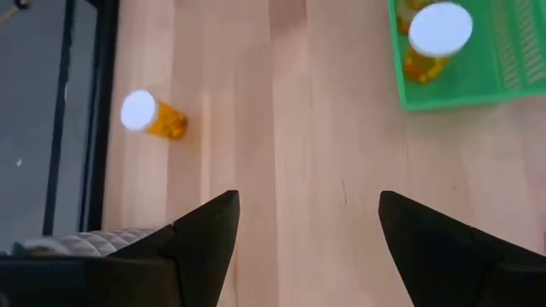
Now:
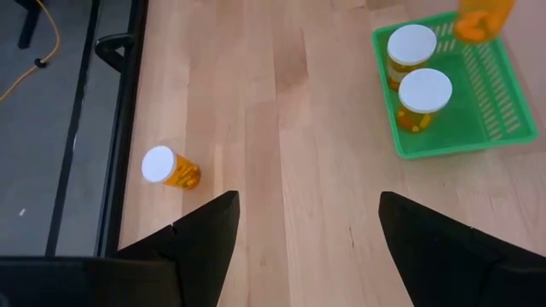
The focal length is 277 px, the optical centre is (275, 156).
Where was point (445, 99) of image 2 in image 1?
[463, 39]
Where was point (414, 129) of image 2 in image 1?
[421, 78]
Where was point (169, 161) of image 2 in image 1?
[150, 109]
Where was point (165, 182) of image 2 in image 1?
[147, 131]
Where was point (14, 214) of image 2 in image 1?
[13, 164]
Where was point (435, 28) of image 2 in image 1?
out of view
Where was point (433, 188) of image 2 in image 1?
[436, 145]
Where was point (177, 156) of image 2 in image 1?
[160, 103]
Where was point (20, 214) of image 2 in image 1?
[18, 164]
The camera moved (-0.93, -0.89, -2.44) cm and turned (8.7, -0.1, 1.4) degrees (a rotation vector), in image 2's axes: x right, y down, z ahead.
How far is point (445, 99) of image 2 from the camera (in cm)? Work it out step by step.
Match in image 1: (463, 39)
Lens distortion: small
With the camera's turn undone = (463, 39) rotated by (-8.7, 0.1, -1.4) degrees = (452, 82)
Shift in y = 82 - 99 = -17 px
Pixels from centre = 82 - 156 = -74 px
Depth = (focal length * move down - pixels from centre * move ahead) / shift = (277 * (-0.89) - (-74) * (-2.44)) / (-17) = (-246.53 - 180.56) / (-17) = -427.09 / (-17) = 25.1 cm
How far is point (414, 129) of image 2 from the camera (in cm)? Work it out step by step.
Match in image 1: (421, 78)
Lens distortion: small
With the camera's turn undone = (421, 78) rotated by (-8.7, 0.1, -1.4) degrees = (416, 118)
Shift in y = 118 - 129 = -11 px
Pixels from centre = 118 - 156 = -38 px
Depth = (focal length * move down - pixels from centre * move ahead) / shift = (277 * (-0.89) - (-38) * (-2.44)) / (-11) = (-246.53 - 92.72) / (-11) = -339.25 / (-11) = 30.8 cm
